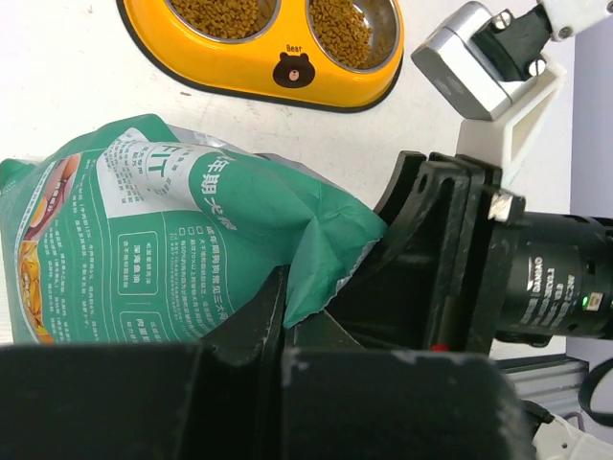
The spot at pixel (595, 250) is 361 millimeters above the work surface.
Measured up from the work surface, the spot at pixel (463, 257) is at 350 millimeters.
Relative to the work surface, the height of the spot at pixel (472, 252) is 348 millimeters.
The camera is 457 millimeters above the work surface.
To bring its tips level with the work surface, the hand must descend 318 millimeters.
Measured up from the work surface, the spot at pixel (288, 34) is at 45 millimeters.
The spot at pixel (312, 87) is 26 millimeters above the work surface.
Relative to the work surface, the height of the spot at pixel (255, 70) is 30 millimeters.
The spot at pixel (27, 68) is 0 millimeters above the work surface.
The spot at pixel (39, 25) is 0 millimeters above the work surface.
